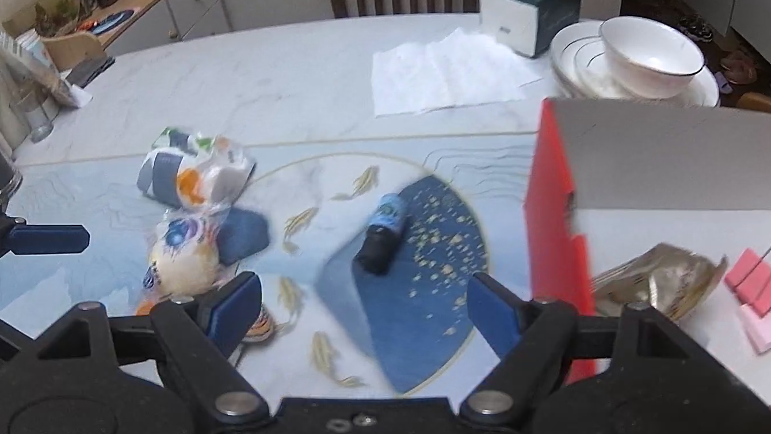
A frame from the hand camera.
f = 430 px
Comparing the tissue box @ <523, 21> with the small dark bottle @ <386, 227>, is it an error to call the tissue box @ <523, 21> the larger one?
No
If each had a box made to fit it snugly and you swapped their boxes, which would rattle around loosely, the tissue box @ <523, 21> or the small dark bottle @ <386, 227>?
The small dark bottle
